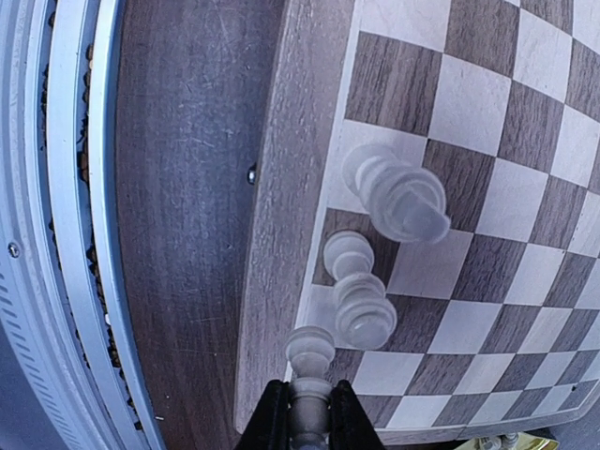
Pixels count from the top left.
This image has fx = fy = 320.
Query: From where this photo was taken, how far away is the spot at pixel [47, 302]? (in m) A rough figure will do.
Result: Roughly 0.15 m from the viewpoint.
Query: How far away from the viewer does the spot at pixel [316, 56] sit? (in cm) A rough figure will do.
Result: 9 cm from the camera.
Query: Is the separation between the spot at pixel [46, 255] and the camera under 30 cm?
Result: yes
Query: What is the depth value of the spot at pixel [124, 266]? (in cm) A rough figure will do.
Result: Looks like 15 cm.
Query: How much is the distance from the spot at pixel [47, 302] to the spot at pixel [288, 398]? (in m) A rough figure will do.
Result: About 0.17 m.
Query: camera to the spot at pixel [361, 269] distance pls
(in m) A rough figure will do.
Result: 0.10 m from the camera.
